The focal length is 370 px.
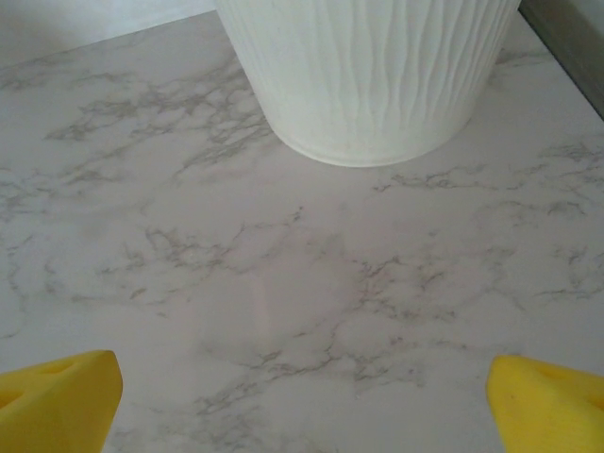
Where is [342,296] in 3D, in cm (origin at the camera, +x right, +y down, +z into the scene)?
(3.1, 5.1, 28.1)

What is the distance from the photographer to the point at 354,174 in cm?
33.2

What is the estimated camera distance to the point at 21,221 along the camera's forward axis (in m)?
0.378

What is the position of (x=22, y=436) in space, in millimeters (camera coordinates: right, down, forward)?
(-49, 36, 64)

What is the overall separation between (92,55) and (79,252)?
311mm

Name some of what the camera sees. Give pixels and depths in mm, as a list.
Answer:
- bin (368, 75): 239 mm

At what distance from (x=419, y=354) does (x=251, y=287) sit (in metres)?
0.135

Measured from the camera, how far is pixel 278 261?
1.000 feet

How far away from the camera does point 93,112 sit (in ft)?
1.448

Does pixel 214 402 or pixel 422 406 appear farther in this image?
pixel 214 402

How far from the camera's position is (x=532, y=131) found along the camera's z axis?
1.051 ft

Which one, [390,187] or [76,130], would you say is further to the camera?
[76,130]

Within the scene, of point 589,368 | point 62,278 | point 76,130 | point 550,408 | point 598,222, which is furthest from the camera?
point 76,130

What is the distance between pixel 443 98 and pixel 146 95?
338mm

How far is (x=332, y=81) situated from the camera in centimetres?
24.6

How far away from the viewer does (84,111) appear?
446 millimetres

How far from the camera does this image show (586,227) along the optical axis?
273 mm

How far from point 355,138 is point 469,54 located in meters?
0.097
